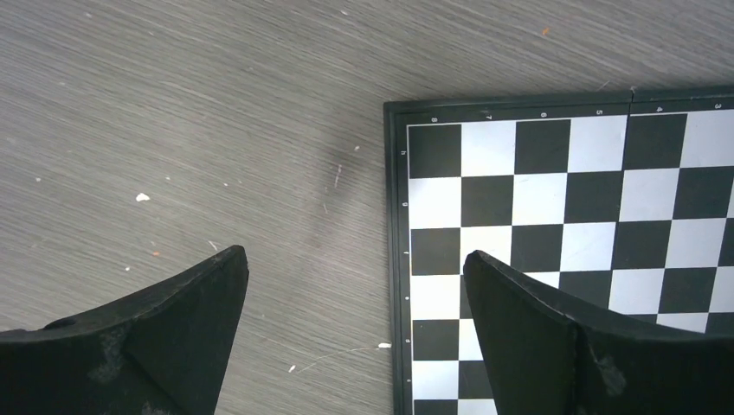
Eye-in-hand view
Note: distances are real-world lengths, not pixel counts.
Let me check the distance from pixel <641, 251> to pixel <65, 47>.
Straight-line distance, pixel <641, 251> to pixel <65, 47>: 43.4cm.
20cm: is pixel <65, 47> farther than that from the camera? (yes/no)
yes
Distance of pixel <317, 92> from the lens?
Pixel <317, 92> lies at roughly 26.6cm from the camera.
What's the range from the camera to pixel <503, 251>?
Pixel <503, 251> sits 26.6cm from the camera.
